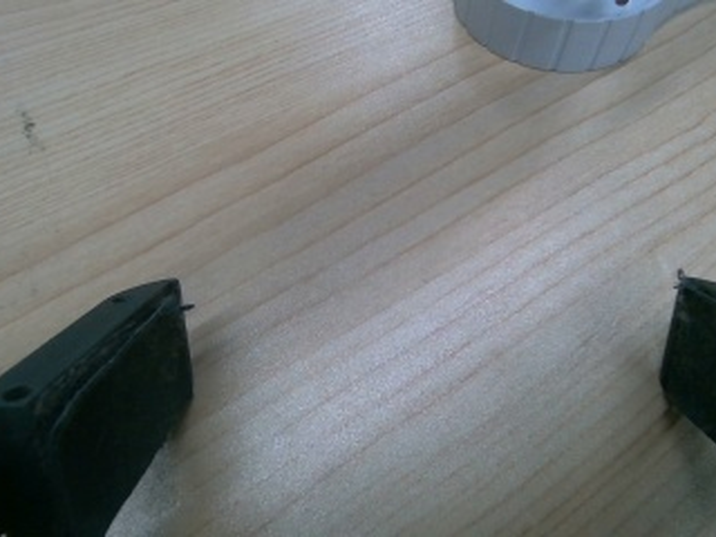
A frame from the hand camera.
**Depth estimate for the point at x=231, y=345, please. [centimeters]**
The camera is 10 centimeters from the point at x=231, y=345.

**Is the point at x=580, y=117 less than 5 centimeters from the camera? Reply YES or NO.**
NO

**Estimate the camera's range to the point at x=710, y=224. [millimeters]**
109 millimeters or so.

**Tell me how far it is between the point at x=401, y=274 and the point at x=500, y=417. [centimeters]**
It comes to 4 centimeters.

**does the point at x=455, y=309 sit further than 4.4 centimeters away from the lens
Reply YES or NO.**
YES

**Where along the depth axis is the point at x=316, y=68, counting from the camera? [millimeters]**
Depth: 136 millimeters.

